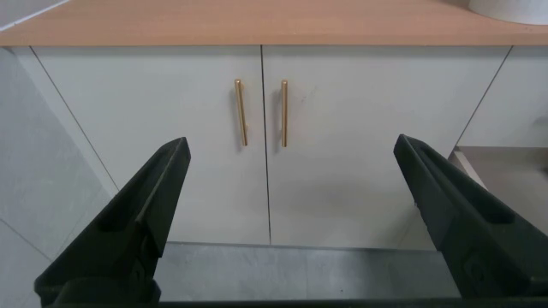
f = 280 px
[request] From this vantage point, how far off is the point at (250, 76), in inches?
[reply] Roughly 19.5 inches.
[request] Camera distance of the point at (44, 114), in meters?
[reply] 0.556 meters.
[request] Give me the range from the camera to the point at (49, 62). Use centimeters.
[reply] About 49.6 centimeters from the camera.
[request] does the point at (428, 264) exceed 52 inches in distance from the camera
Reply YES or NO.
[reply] NO
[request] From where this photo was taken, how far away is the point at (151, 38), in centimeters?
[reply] Somewhere near 44.6 centimeters.
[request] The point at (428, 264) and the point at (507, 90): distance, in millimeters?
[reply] approx 662 millimeters
